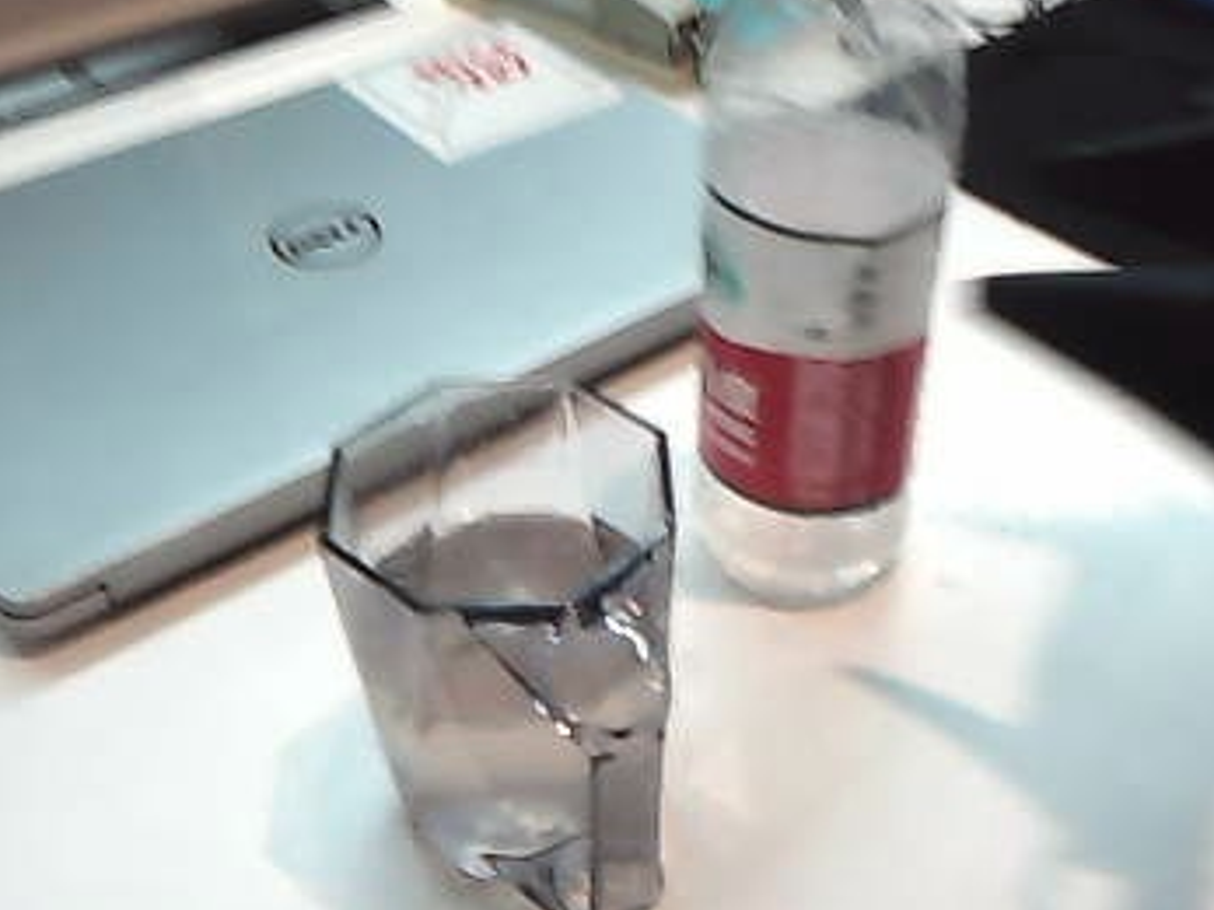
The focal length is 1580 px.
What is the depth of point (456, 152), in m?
0.626
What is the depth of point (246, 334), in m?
0.530
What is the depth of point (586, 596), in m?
0.318
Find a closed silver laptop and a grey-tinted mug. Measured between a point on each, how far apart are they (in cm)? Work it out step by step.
Closed silver laptop: pixel (229, 299), depth ≈ 54.5 cm
Grey-tinted mug: pixel (512, 645), depth ≈ 31.6 cm
Gap across the image ≈ 14.0 cm
Depth gap = 54.5 − 31.6 = 22.9 cm
Straight-line distance = √(gap across the image² + depth gap²) = √(14.0² + 22.9²) = 26.8 cm
